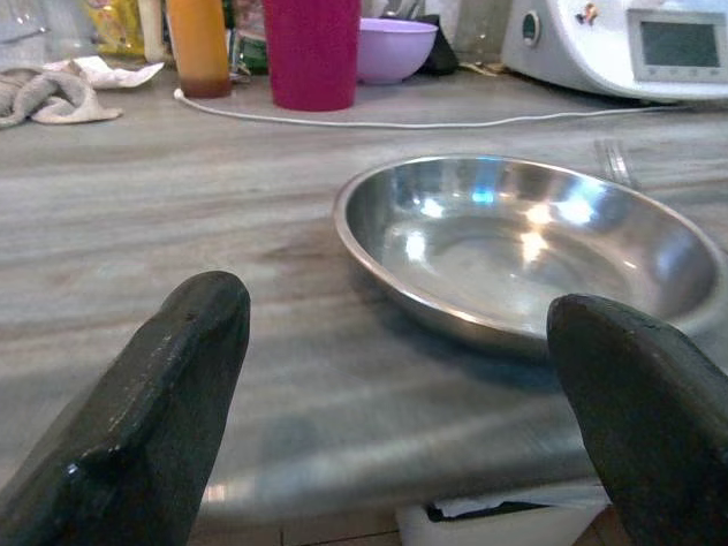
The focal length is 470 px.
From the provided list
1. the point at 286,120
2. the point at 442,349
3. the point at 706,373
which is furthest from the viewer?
the point at 286,120

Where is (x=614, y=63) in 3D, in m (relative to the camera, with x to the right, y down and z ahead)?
(0.270, -0.226, 0.496)

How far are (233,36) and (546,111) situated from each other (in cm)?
36.7

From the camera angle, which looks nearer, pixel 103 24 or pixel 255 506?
pixel 255 506

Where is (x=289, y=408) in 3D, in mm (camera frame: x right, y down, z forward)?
(-23, 42, 145)

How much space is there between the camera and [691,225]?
0.656ft

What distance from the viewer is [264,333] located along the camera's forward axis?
175mm

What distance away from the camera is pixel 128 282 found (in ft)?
0.655

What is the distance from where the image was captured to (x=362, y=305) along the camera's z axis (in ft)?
0.625

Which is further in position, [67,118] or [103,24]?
[103,24]

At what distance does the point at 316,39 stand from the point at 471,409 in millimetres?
377

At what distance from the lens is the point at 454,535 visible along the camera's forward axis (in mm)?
668

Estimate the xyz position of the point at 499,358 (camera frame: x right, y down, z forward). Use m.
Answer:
(0.049, 0.031, 0.167)

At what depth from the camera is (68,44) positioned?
1.906ft

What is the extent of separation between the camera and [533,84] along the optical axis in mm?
599

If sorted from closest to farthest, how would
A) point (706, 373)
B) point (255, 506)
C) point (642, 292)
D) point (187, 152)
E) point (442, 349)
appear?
point (706, 373) < point (255, 506) < point (442, 349) < point (642, 292) < point (187, 152)

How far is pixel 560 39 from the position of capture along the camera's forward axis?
0.508m

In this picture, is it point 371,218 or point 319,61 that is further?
point 319,61

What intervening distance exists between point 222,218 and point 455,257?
125mm

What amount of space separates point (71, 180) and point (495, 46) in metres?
0.642

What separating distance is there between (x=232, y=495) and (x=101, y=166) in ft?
0.878

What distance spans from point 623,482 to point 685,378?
0.022 meters

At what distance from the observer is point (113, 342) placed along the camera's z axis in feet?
0.550
